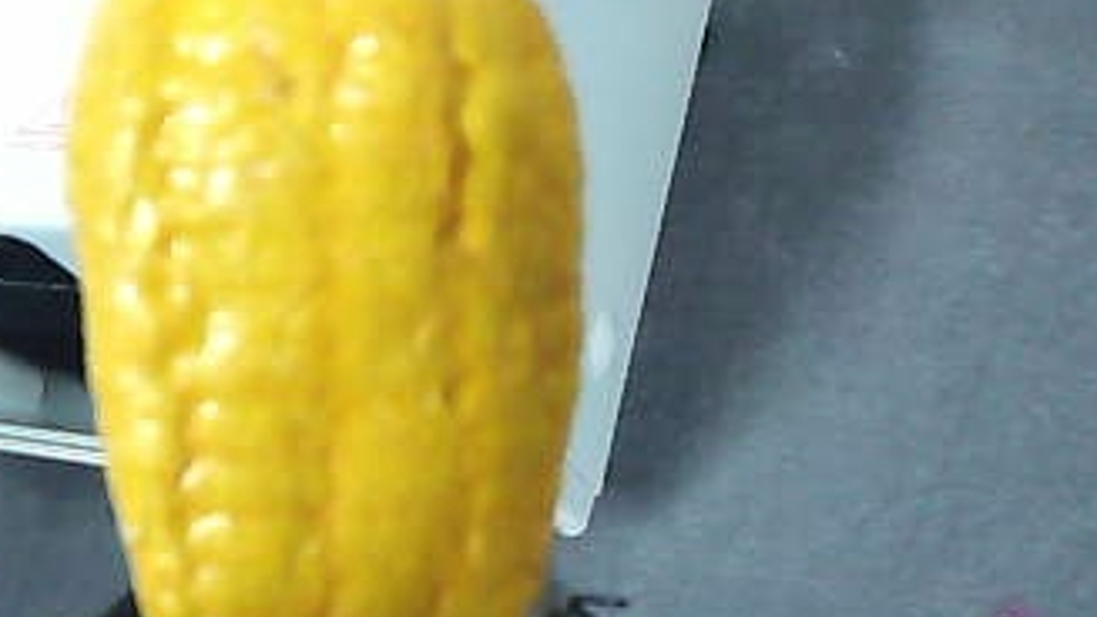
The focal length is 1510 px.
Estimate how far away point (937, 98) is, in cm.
44.0
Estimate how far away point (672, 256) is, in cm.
45.6
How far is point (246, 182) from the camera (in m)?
0.097
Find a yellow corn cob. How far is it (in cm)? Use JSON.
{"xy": [330, 303], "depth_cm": 9.9}
